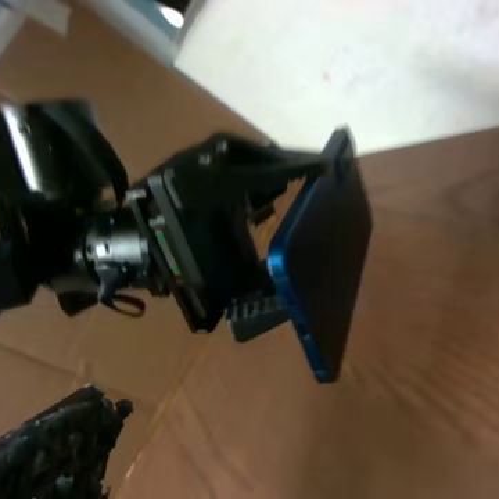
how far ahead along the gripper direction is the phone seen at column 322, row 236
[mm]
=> 124
